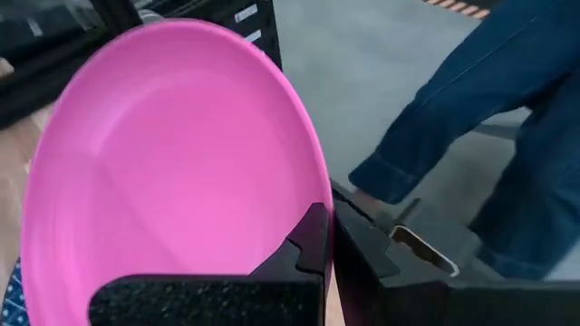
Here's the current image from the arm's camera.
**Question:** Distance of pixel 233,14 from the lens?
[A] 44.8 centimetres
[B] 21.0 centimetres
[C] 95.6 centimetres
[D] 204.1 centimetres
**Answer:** A

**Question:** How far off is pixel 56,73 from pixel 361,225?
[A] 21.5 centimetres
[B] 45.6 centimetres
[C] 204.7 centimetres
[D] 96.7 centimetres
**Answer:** B

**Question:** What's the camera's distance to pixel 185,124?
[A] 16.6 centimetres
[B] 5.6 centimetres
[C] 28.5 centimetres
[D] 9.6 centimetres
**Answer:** A

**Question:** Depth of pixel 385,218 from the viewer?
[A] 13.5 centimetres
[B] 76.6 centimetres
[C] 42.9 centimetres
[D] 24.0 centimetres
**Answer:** D

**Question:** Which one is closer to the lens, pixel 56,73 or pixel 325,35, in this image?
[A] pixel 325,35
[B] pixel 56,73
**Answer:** B

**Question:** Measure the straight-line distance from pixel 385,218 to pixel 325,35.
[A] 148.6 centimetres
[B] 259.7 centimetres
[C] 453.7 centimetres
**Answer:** A

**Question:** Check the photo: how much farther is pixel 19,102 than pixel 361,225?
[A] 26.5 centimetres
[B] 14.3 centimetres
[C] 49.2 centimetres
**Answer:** A

